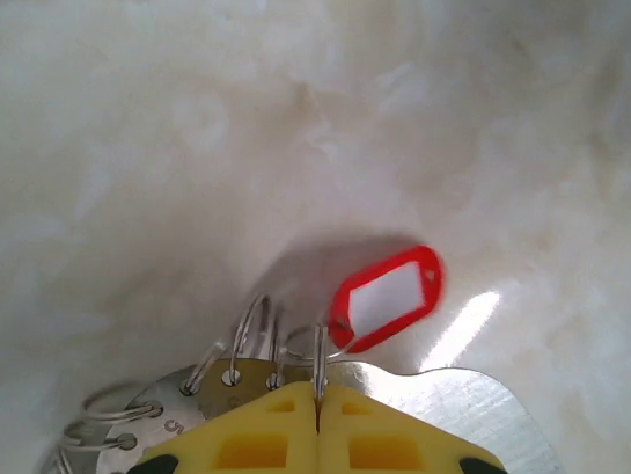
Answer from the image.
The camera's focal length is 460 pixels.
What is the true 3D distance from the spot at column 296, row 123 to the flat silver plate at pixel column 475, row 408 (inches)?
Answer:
4.2 inches
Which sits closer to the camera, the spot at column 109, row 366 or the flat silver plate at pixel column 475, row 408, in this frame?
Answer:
The spot at column 109, row 366
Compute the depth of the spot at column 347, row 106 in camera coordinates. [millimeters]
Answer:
139 millimeters
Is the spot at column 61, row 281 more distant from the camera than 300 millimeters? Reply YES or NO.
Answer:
NO
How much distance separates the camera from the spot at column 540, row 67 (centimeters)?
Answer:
15.8 centimeters
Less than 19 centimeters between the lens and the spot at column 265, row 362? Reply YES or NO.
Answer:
YES
